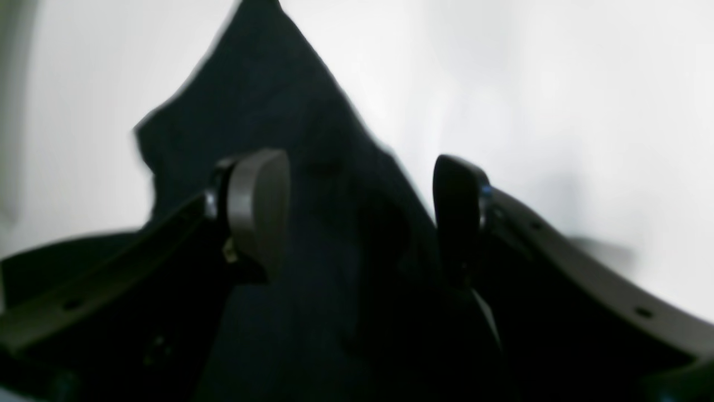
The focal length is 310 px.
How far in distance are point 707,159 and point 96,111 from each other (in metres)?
0.468

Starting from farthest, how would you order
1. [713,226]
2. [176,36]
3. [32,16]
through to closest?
[32,16] > [176,36] > [713,226]

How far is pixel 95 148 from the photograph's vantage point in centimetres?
32.0

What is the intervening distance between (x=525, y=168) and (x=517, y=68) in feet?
0.159

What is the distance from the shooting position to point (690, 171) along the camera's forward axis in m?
0.118

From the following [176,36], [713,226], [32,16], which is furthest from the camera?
[32,16]

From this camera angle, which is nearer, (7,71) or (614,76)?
(614,76)

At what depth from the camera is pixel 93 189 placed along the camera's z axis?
31.9 cm

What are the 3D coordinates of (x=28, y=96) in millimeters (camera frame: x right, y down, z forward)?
(-437, -139, 397)

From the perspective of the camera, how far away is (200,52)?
247mm

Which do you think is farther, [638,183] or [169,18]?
[169,18]

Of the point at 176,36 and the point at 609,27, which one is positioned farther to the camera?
the point at 176,36

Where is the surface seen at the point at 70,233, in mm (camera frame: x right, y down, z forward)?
(-324, 36, 341)

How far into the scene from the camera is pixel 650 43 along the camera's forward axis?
0.124m

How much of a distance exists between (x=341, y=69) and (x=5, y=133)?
0.548 meters

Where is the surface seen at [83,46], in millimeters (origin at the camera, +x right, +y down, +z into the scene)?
(-304, -172, 334)

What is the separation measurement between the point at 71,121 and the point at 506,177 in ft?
1.479

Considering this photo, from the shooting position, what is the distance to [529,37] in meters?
0.145

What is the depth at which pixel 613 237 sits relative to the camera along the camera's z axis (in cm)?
12.8

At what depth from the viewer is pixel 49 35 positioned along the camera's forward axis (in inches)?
14.71

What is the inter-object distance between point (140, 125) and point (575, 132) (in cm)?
33.6

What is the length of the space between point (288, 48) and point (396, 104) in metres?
0.091

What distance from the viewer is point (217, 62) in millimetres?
236
